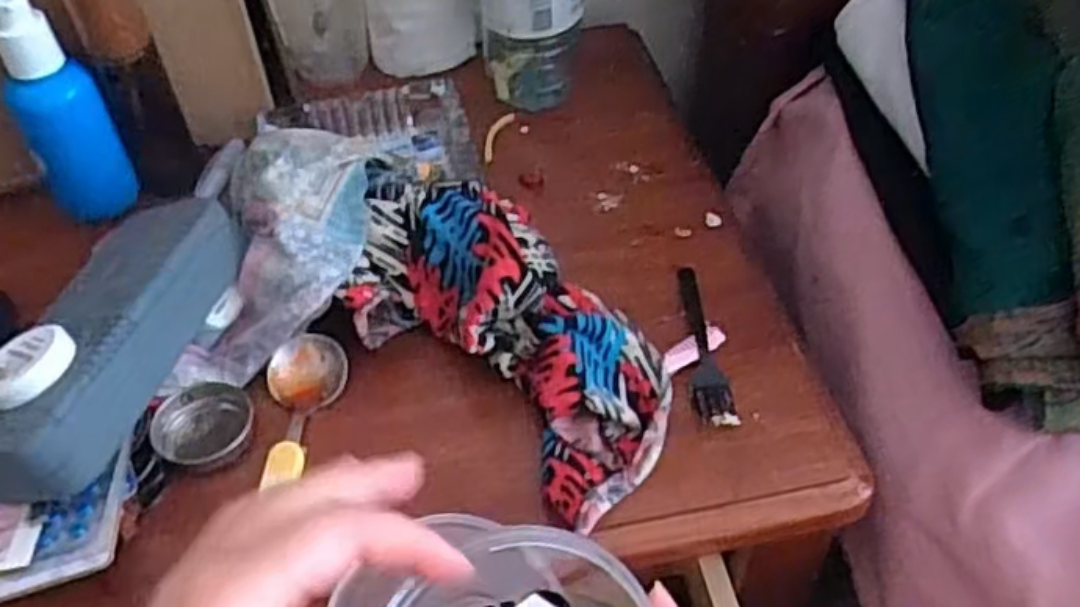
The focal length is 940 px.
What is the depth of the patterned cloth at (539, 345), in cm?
45.5
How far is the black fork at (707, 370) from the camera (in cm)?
47.8
